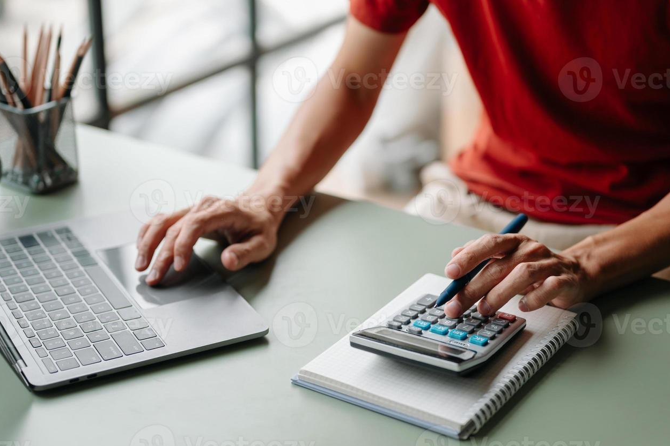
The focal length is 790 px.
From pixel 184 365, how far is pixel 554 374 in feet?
1.22

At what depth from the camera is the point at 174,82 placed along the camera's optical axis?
8.58 ft

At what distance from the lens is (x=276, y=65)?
10.3ft

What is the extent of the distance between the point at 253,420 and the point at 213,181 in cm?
60

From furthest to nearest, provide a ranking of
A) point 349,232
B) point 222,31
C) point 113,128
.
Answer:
point 222,31 > point 113,128 > point 349,232

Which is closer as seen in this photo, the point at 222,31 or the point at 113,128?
the point at 113,128

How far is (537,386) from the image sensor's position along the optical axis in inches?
30.4

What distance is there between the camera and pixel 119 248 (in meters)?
1.03

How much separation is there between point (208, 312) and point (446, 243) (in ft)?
1.14

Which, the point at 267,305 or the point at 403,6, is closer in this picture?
the point at 267,305

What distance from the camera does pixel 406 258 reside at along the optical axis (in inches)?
40.0

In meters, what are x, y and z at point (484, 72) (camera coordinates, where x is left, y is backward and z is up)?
(-0.25, -1.34, 0.26)

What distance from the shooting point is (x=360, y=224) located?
3.63 feet

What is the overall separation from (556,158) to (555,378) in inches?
24.3

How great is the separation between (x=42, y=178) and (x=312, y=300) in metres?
0.52

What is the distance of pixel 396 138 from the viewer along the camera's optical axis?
11.2 ft

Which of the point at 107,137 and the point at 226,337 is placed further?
the point at 107,137

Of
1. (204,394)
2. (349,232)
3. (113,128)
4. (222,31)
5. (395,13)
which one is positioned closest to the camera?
(204,394)

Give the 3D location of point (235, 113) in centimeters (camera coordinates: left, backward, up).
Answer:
(39, -305, 42)

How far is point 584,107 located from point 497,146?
0.66ft

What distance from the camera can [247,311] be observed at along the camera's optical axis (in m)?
0.88

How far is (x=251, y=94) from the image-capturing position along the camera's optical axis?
9.79 feet

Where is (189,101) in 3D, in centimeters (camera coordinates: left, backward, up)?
(52, -281, 43)
